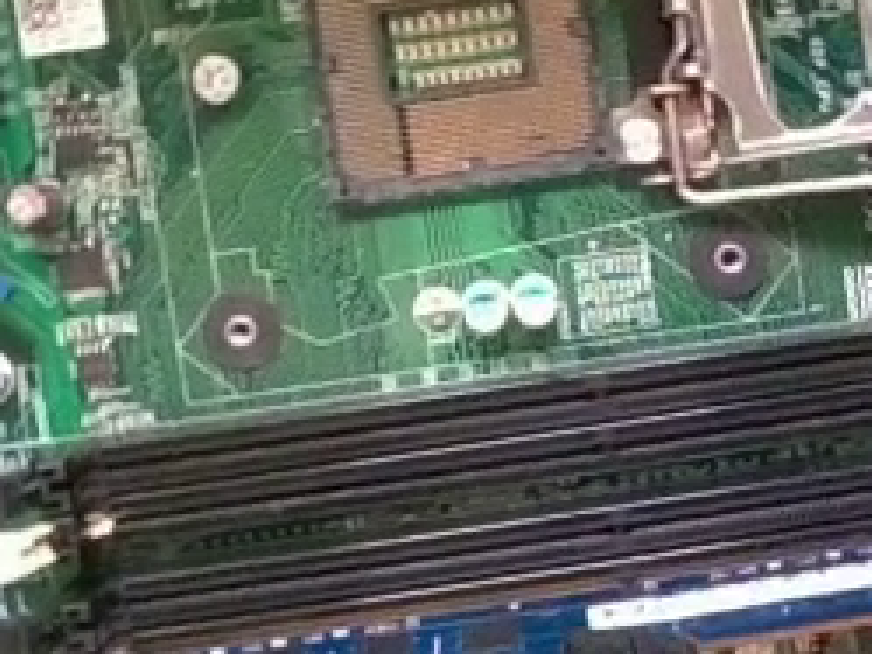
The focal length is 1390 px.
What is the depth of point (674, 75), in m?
0.204
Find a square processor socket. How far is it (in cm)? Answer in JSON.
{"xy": [450, 22], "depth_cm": 20.8}
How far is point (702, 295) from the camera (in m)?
0.211
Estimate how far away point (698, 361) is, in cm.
20.6
